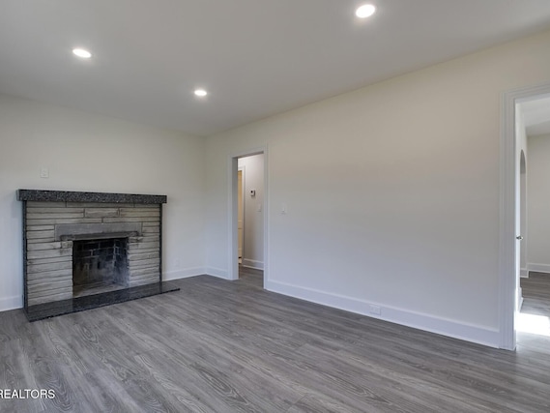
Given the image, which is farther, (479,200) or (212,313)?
(212,313)

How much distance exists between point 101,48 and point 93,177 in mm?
2240

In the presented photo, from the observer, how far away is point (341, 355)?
7.60 feet

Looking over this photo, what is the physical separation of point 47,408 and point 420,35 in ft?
11.8

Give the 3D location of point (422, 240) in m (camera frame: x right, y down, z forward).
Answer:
(1.45, 0.33, 2.80)

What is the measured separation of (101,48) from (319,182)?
2.60m

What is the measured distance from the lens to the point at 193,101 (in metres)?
3.64

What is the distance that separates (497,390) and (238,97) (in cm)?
357

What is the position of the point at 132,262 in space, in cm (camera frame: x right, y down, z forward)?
(-218, 86, 442)

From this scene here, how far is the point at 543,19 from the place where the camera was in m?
2.06

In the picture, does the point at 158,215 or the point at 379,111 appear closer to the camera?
the point at 379,111

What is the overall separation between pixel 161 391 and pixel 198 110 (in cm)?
332

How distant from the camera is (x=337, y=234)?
345 centimetres

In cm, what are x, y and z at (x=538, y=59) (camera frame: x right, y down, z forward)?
(207, -115, 224)

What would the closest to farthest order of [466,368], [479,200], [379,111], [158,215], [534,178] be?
1. [466,368]
2. [479,200]
3. [379,111]
4. [158,215]
5. [534,178]

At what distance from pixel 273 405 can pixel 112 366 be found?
1.29m

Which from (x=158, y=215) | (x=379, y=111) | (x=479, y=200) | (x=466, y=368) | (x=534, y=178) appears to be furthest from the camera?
(x=534, y=178)

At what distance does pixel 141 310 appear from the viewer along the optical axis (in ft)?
11.1

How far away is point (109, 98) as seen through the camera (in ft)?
11.6

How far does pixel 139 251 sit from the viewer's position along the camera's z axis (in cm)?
449

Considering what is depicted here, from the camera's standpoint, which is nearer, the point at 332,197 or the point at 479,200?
the point at 479,200

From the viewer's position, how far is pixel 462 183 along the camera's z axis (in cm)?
258

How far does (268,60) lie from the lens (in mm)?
2652
